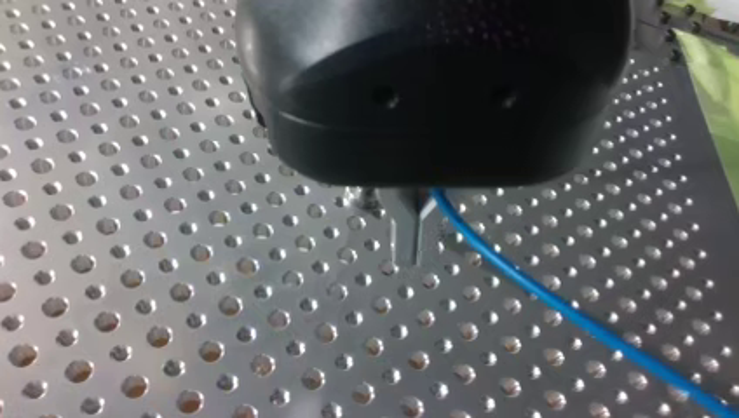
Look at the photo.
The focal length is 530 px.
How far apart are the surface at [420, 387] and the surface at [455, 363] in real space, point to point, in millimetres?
Looks like 20 mm.
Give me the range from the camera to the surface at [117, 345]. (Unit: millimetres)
Its depth is about 197 mm.
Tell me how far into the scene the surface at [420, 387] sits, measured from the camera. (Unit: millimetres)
That's 214 mm.
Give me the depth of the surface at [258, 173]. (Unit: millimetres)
261 mm, roughly.
